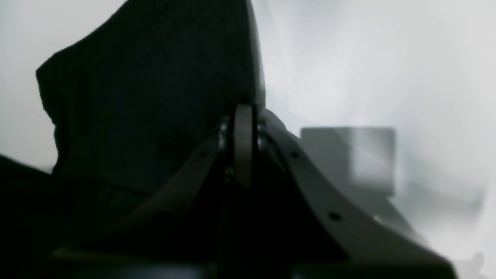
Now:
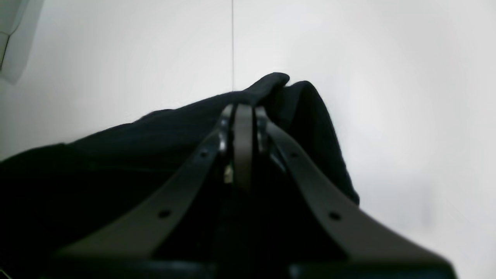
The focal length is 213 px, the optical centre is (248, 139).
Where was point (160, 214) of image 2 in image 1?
on the gripper
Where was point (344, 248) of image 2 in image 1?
on the gripper
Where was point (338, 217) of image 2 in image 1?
on the gripper
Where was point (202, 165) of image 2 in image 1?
on the gripper
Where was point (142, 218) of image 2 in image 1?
on the gripper
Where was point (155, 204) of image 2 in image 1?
on the gripper
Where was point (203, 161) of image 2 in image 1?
on the gripper
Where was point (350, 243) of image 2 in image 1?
on the gripper
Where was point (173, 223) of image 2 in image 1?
on the gripper
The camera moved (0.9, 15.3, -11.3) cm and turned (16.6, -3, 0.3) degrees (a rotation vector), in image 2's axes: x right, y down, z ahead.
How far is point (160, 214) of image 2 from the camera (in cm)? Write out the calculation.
In image 1: it moves with the camera, so can't triangulate
Depth ≈ 5.9 cm
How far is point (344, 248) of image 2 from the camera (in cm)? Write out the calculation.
In image 1: it moves with the camera, so can't triangulate
Depth ≈ 4.8 cm
